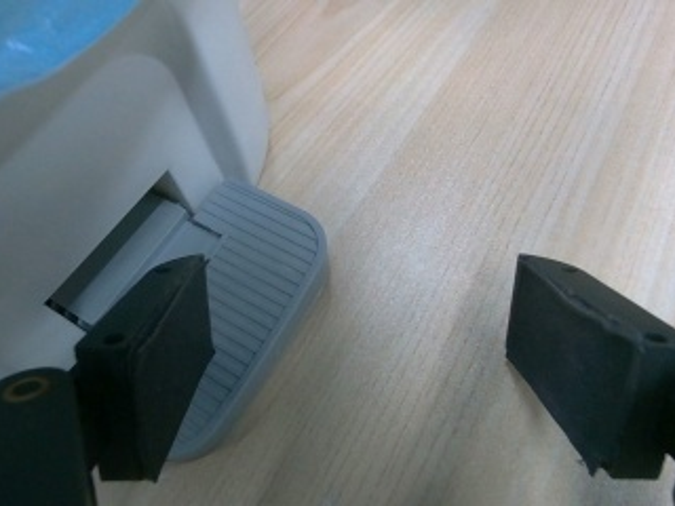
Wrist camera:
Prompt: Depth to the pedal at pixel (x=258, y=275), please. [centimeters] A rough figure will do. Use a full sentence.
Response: The picture puts the pedal at pixel (x=258, y=275) at a depth of 12 cm.

